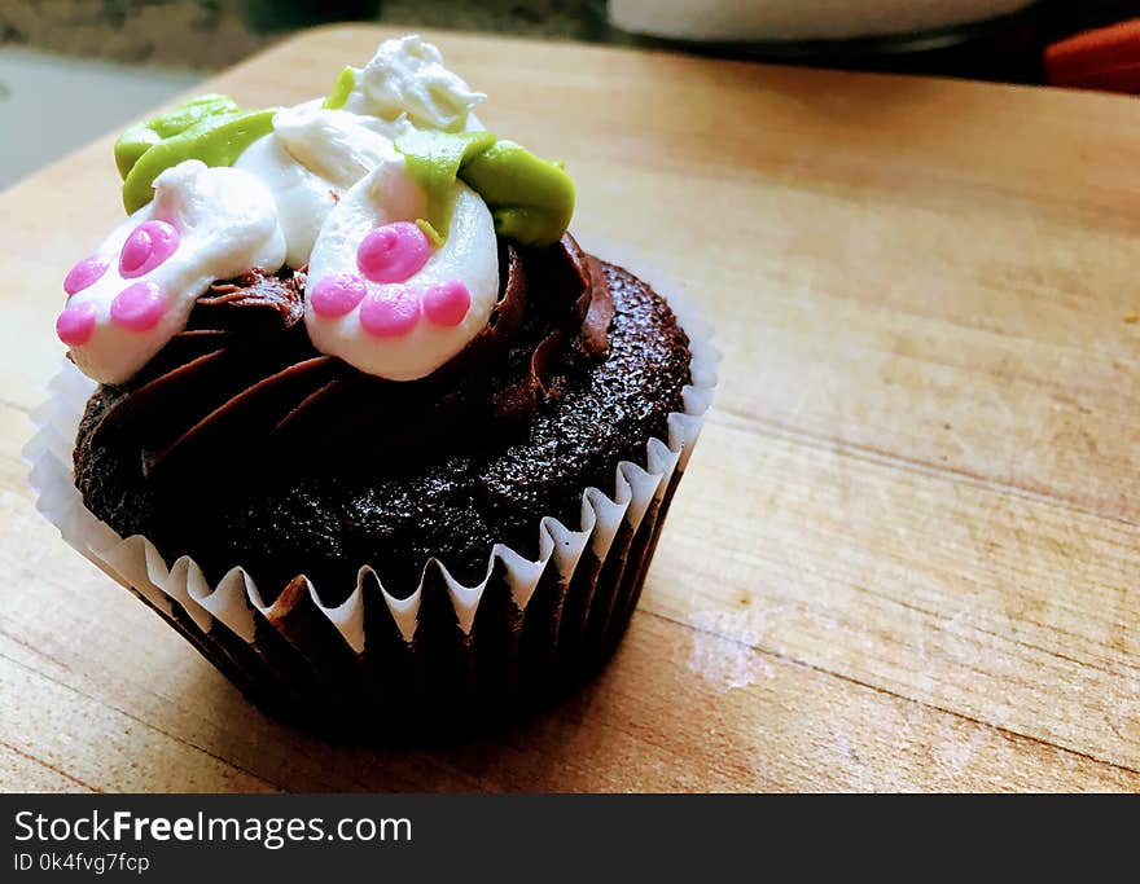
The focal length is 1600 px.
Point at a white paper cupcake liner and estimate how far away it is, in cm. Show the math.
Position in the image: (381, 623)
Opposite edges: (91, 561), (645, 571)
Size in the image = √((645 − 91)² + (571 − 561)²) = 554 px
True size ≈ 5.8 cm
Distance = focal length × true size ÷ size in the image = 1600 × 5.8 ÷ 554 = 16.8 cm
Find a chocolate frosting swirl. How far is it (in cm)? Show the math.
Position in the image: (333, 401)
Opposite edges: (96, 429), (605, 328)
Size in the image = √((605 − 96)² + (429 − 328)²) = 519 px
True size ≈ 5.1 cm
Distance = focal length × true size ÷ size in the image = 1600 × 5.1 ÷ 519 = 15.7 cm
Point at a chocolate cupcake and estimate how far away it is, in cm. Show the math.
Position in the image: (365, 405)
Opposite edges: (143, 126), (583, 674)
Size in the image = √((583 − 143)² + (674 − 126)²) = 703 px
True size ≈ 7.0 cm
Distance = focal length × true size ÷ size in the image = 1600 × 7.0 ÷ 703 = 15.9 cm
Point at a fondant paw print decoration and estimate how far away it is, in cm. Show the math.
Position in the image: (165, 265)
Opposite edges: (71, 353), (258, 180)
Size in the image = √((258 − 71)² + (353 − 180)²) = 255 px
True size ≈ 2.5 cm
Distance = focal length × true size ÷ size in the image = 1600 × 2.5 ÷ 255 = 15.7 cm
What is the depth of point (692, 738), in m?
0.177
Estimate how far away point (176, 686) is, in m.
0.184
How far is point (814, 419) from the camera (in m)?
0.216
